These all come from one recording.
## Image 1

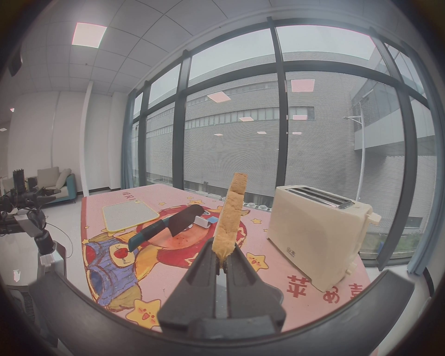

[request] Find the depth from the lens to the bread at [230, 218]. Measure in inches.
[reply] 3.2
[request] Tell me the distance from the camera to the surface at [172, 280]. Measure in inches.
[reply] 7.0
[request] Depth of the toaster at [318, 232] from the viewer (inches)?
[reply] 6.8
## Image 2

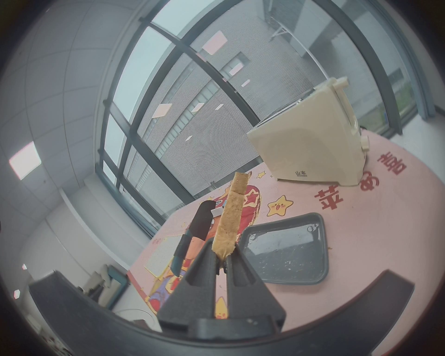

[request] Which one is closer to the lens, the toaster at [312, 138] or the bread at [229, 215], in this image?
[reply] bread
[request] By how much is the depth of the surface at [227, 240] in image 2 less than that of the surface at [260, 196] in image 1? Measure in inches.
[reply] 45.7
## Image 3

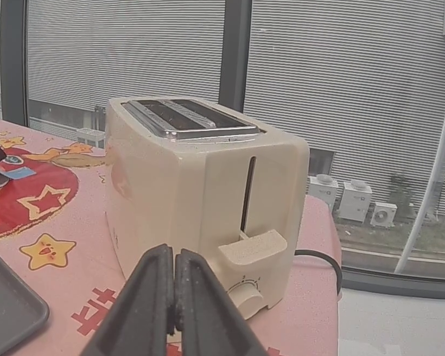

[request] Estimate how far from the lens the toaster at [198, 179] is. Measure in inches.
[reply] 6.7
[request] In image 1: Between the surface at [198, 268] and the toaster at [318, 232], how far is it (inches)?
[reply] 8.9
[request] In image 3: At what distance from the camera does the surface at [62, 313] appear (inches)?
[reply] 8.6
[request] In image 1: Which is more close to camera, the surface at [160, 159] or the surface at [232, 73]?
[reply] surface at [232, 73]
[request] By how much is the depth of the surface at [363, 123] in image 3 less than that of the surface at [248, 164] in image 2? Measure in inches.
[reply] 8.9
